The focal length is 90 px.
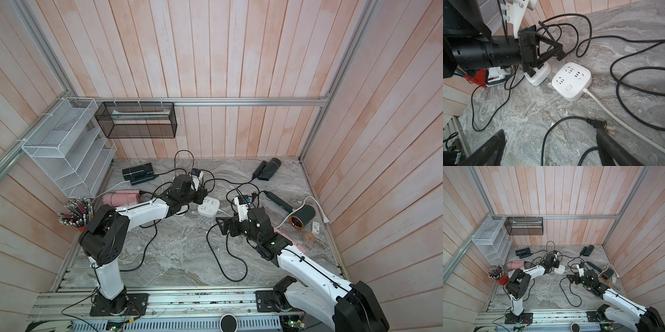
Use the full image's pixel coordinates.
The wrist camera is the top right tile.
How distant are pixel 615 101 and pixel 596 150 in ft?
0.359

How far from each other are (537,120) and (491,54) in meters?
0.209

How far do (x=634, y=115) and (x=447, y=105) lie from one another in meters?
0.857

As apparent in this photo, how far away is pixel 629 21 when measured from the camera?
12.49 inches

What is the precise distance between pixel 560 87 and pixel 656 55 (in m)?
0.245

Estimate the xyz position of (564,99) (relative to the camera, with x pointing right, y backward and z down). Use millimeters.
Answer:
(30, -284, 47)

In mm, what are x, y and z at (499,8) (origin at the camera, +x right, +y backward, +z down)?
(-96, -161, -123)

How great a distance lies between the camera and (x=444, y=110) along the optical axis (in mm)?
521

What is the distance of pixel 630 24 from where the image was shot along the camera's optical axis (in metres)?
0.309

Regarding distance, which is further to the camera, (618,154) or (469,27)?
(469,27)

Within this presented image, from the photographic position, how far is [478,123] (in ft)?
1.354

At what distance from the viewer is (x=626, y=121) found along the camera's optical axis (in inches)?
7.81

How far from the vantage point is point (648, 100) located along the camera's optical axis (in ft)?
0.653

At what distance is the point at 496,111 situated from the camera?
39.4 centimetres

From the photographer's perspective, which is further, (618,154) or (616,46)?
(616,46)

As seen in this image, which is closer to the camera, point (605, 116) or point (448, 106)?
point (605, 116)

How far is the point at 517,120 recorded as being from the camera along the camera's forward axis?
32.1 cm
